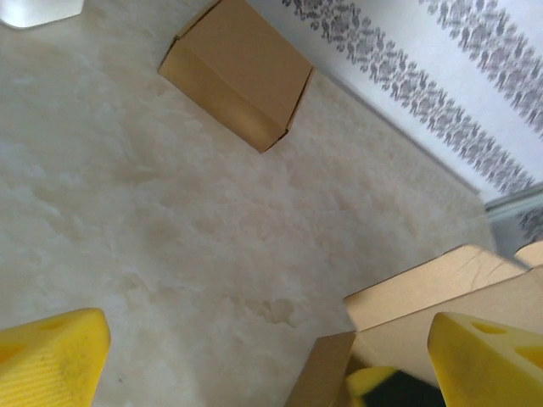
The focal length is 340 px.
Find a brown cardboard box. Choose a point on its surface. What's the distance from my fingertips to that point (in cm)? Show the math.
Where the fingertips would meet: pixel (268, 328), depth ≈ 9.4 cm
Brown cardboard box: pixel (231, 63), depth ≈ 36.3 cm
Ahead = object depth - fingertip depth = 36.3 - 9.4 = 26.9 cm
Right of the fingertips ≈ -3.9 cm
Down from the fingertips ≈ -19.1 cm
Straight-line distance = √(ahead² + right² + down²) = √(26.9² + (-3.9)² + (-19.1)²) = 33.2 cm
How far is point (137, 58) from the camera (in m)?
0.356
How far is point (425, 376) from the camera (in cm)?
32.6
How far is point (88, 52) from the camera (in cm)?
32.2
